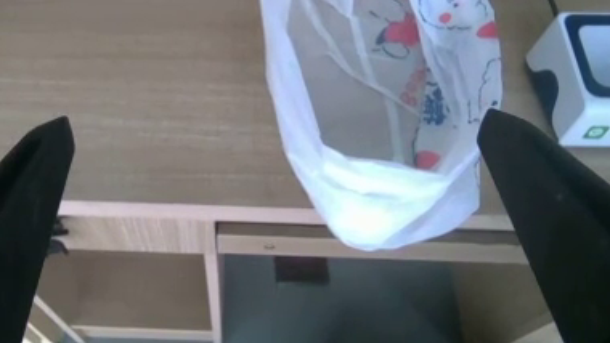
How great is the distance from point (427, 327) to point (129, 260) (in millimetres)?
615

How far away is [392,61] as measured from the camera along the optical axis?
1.806ft

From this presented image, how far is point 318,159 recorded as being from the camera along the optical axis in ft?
1.225

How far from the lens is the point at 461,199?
0.448 m

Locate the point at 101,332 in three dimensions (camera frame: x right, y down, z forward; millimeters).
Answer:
(-386, 308, 982)

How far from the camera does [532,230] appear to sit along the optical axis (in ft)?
0.383

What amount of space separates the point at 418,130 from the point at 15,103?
37.3 centimetres

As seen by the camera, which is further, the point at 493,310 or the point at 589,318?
the point at 493,310

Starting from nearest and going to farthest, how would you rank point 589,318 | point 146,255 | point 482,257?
1. point 589,318
2. point 482,257
3. point 146,255

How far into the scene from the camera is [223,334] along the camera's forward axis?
1.077 m

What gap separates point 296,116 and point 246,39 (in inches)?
7.71

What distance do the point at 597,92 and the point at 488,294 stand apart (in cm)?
61.7

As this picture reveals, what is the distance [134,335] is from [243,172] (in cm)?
70.0

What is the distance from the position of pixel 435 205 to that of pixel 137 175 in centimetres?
24.3

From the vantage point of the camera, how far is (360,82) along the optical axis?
1.745 feet

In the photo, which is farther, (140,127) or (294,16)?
(294,16)

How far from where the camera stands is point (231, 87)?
0.512m

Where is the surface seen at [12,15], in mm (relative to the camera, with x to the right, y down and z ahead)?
(-308, -165, 521)

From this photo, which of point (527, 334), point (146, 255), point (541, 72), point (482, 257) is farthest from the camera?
point (146, 255)

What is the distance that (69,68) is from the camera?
496mm

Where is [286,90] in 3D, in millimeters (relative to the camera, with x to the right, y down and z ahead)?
(-15, -58, 391)

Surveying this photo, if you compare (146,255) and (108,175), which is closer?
(108,175)

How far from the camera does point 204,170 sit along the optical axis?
1.504 feet
